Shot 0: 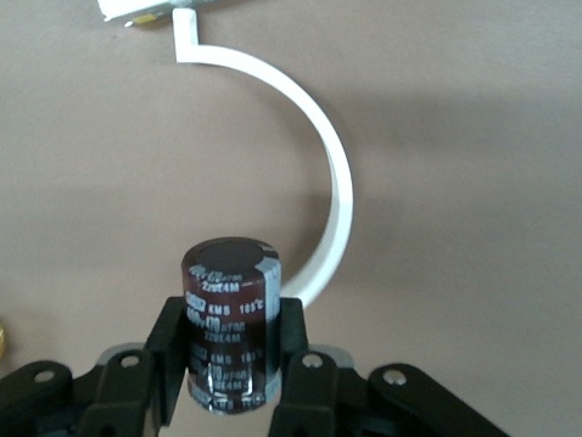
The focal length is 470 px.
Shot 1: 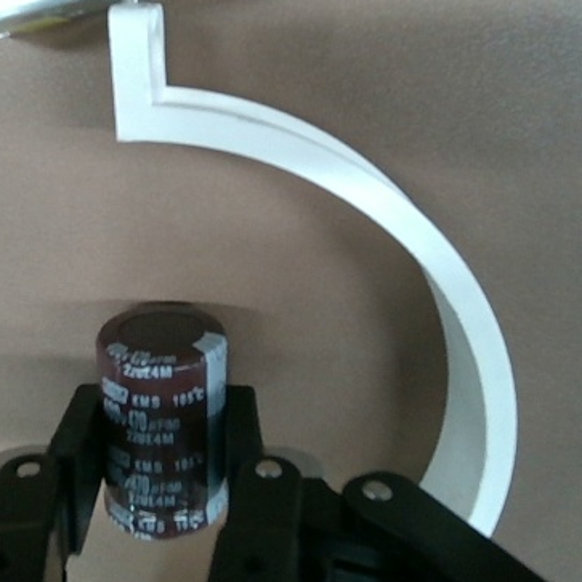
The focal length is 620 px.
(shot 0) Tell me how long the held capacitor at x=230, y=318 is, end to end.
0.051 m
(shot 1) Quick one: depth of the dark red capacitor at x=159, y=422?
0.132 m
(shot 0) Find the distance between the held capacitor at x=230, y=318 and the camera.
0.130 m
